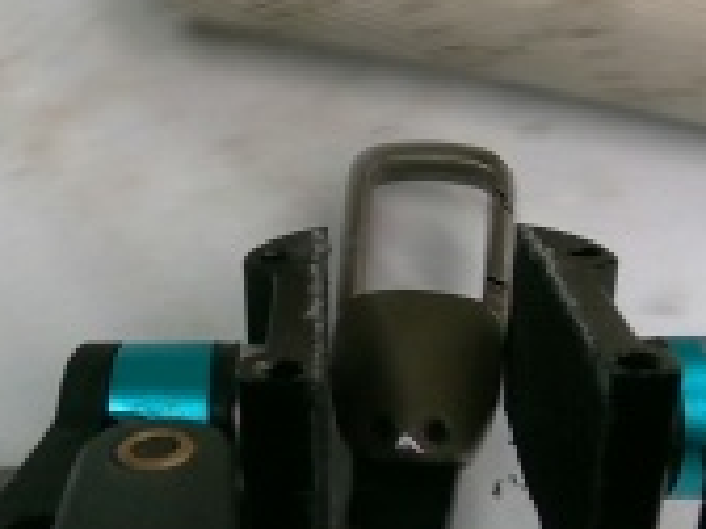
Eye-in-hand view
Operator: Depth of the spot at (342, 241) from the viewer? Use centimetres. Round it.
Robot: 11
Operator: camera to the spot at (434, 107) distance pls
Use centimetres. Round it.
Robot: 14
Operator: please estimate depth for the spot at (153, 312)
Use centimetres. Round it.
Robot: 12
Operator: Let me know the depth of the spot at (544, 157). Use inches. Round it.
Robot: 5
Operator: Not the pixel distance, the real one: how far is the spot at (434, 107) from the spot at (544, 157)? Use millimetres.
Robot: 18
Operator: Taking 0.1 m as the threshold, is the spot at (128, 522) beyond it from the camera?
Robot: No.
